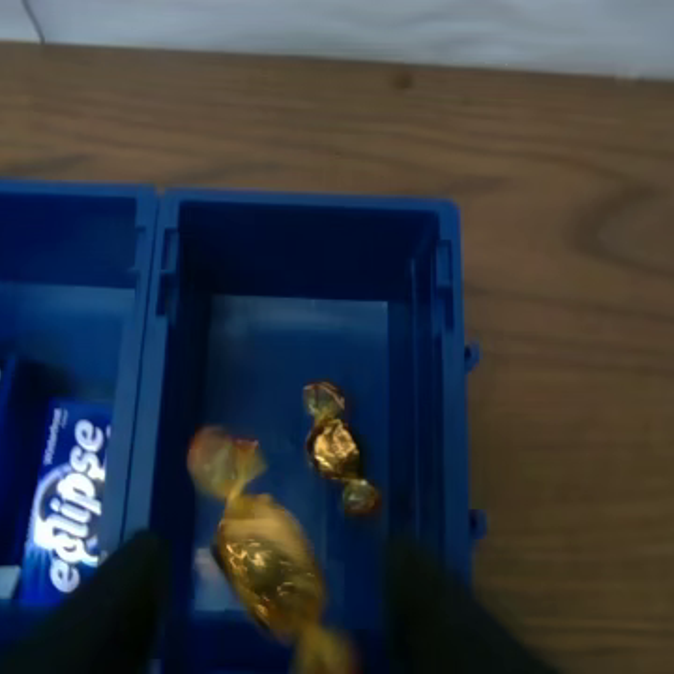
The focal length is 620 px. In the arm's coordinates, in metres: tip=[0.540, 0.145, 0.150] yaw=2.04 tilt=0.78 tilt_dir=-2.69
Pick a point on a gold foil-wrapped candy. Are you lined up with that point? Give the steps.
Gold foil-wrapped candy: at (332, 448)
Going straight down, the gripper lands at: (274, 527)
Offset right in the image ~ 0.022 m
Offset up in the image ~ 0.032 m
Image right, in the arm's axes = (cos(yaw), sin(yaw)) = (cos(2.04), sin(2.04)) = (-0.452, 0.892)
Image up, in the arm's axes = (-sin(yaw), cos(yaw)) = (-0.892, -0.452)
Move = offset right * image right + offset up * image up = 0.022 * (-0.452, 0.892) + 0.032 * (-0.892, -0.452) = (-0.038, 0.005) m
Goal = tip + move = (0.540, 0.145) + (-0.038, 0.005) = (0.502, 0.150) m
Length of the move = sqrt((-0.038)**2 + 0.005**2) = 0.038 m
Lined up (within 0.02 m)? 0.038 >= 0.02, so no
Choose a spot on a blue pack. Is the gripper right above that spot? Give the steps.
Blue pack: at (62, 555)
Going straight down, the gripper lands at: (274, 527)
Offset right in the image ~ -0.078 m
Offset up in the image ~ -0.012 m
Image right, in the arm's axes = (cos(yaw), sin(yaw)) = (cos(2.04), sin(2.04)) = (-0.452, 0.892)
Image up, in the arm's axes = (-sin(yaw), cos(yaw)) = (-0.892, -0.452)
Move = offset right * image right + offset up * image up = -0.078 * (-0.452, 0.892) + (-0.012) * (-0.892, -0.452) = (0.046, -0.064) m
Goal = tip + move = (0.540, 0.145) + (0.046, -0.064) = (0.586, 0.081) m
Length of the move = sqrt(0.046**2 + (-0.064)**2) = 0.079 m
Lined up (within 0.02 m)? 0.079 >= 0.02, so no
